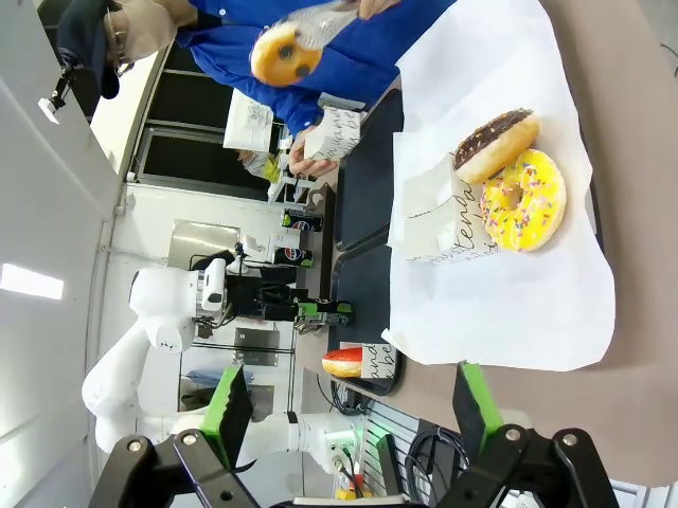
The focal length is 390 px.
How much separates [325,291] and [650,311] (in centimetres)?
71.2

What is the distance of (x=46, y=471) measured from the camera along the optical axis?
6.357 feet

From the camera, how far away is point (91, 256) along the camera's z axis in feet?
8.805

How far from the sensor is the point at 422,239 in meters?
0.388

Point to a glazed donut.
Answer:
(281, 52)

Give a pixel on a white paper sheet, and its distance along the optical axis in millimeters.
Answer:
(498, 308), 329 millimeters

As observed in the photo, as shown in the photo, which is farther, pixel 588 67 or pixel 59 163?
pixel 59 163

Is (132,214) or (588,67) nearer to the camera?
(588,67)

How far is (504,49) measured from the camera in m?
0.327

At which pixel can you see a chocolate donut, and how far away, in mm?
(496, 142), 282 mm

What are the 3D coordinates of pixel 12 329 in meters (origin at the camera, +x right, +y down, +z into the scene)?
(-1.856, 0.368, 1.658)

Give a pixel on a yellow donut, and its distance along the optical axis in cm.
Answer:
(524, 199), 28.0 cm

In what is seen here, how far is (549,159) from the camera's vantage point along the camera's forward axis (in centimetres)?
25.9

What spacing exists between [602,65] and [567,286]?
0.188 meters

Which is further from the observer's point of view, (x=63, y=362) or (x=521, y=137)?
(x=63, y=362)

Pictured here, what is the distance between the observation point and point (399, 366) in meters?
0.541

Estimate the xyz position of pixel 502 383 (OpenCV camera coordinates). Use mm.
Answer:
(166, 115, 342)

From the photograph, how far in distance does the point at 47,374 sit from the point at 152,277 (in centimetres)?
236.3

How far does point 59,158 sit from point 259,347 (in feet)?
7.510

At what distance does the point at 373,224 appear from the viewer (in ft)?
2.195

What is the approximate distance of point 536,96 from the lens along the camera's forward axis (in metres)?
0.288
